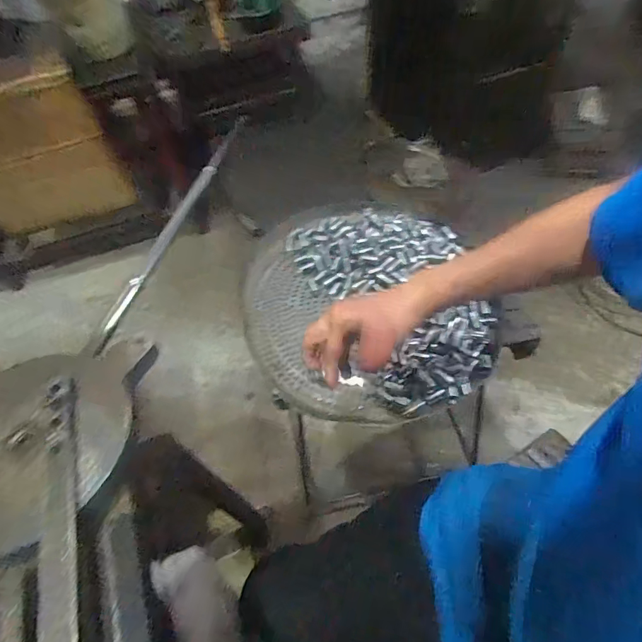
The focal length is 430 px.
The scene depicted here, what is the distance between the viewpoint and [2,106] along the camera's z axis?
126.2cm

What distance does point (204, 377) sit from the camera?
1446mm

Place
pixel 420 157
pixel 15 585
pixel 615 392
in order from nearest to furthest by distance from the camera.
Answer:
pixel 15 585 < pixel 615 392 < pixel 420 157

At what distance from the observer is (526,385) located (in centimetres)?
134.3

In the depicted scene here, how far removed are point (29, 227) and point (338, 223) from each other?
1.321m

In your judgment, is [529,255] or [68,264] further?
[68,264]

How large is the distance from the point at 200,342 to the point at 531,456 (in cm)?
110.6

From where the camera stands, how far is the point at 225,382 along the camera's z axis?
4.829 feet

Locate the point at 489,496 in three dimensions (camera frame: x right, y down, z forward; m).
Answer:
(0.187, 0.196, 0.476)

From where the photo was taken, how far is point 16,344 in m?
1.714

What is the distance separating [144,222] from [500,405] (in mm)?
1416

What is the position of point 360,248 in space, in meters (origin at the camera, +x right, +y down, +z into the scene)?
(0.063, -0.114, 0.688)

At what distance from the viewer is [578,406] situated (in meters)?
1.277

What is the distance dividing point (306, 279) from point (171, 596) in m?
0.456

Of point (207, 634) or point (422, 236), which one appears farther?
point (422, 236)

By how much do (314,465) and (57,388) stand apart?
939mm

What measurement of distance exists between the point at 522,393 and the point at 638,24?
109.8cm

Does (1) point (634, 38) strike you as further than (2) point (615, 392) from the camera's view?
No

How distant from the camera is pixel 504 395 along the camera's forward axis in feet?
4.343

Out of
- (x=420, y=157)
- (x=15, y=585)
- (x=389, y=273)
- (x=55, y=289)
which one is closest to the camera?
(x=15, y=585)

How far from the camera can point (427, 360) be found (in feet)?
1.872

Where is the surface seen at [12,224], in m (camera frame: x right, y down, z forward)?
(-1.046, -0.328, 1.499)

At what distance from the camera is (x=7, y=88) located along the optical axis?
4.096ft
